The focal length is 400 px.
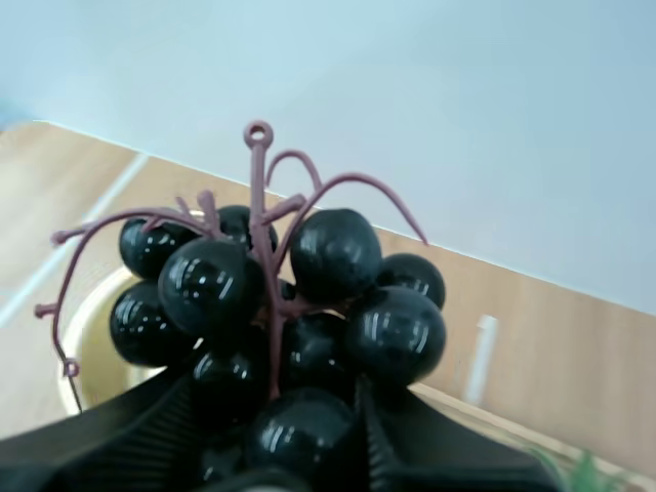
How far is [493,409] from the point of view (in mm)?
333

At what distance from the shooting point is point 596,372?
1.133 feet

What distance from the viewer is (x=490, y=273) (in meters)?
0.402

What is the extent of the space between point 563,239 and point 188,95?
0.369m

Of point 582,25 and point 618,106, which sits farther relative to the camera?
point 618,106

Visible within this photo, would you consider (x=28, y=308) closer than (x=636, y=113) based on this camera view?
No

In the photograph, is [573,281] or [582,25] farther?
[573,281]

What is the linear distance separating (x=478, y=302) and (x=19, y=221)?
52.0 cm

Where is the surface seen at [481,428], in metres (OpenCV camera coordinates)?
(0.121, 0.143, 0.316)

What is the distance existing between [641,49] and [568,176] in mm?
96

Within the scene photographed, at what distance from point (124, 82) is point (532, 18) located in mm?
377

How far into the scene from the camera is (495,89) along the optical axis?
25.5 cm

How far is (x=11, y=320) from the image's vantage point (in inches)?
15.54

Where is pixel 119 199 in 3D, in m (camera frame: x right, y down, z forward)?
(-0.253, -0.061, 0.473)

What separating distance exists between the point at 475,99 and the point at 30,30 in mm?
435

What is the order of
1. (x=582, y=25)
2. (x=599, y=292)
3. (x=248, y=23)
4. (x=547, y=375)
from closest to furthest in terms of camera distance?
(x=582, y=25), (x=248, y=23), (x=547, y=375), (x=599, y=292)

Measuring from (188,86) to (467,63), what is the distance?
25.5 cm

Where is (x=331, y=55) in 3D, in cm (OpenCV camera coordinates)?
(0.1, -13.9, 28.3)

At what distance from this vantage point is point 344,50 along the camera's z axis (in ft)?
0.901

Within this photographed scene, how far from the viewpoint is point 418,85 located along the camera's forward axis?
27.5 centimetres

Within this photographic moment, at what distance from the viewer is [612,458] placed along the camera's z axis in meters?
0.310

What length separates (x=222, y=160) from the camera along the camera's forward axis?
45.3 cm

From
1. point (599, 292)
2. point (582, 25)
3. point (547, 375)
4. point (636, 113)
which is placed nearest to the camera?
point (582, 25)
